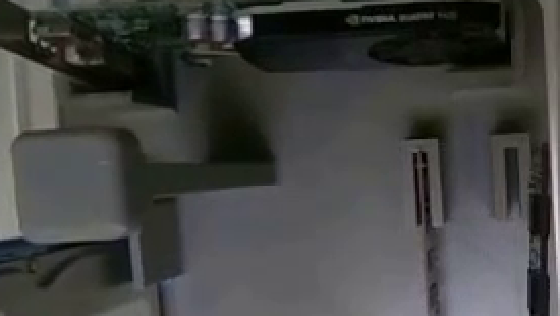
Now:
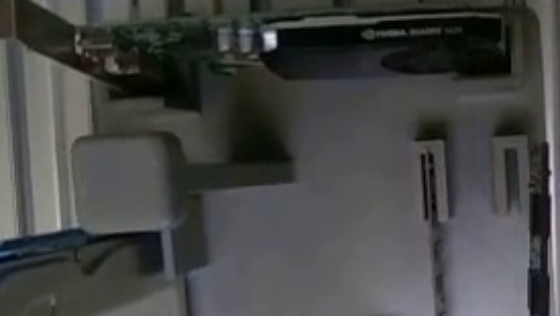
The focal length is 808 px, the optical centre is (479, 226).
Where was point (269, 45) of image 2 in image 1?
[244, 33]
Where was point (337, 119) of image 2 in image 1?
[322, 115]
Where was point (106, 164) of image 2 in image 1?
[52, 163]
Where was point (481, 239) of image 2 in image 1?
[479, 245]
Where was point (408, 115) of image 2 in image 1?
[399, 110]
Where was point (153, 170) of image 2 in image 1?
[104, 169]
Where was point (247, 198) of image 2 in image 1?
[225, 202]
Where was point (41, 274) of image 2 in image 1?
out of view
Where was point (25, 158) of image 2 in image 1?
out of view
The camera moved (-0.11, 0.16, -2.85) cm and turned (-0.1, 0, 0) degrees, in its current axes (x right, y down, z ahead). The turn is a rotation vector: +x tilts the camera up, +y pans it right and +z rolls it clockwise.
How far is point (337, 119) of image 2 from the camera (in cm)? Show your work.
Same point in image 1: (322, 115)
Lens distortion: small
Corrected for the turn = (322, 115) rotated by (0.1, 0, 0) degrees = (322, 114)
Disparity in x = 322 - 337 = -15 px
Pixels from centre = 322 - 479 = -157 px
Depth = (focal length * move right - pixels from centre * move ahead) / disparity = (808 * (-0.11) - (-157) * (-2.85)) / (-15) = (-88.88 - 447.45) / (-15) = -536.33 / (-15) = 35.8 cm
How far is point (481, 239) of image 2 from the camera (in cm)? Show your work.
Same point in image 1: (479, 245)
Lens distortion: small
Corrected for the turn = (479, 245) rotated by (0.1, 0, 0) degrees = (479, 244)
Disparity in y = 244 - 239 = 5 px, too small to triangulate
Depth: about 36.9 cm
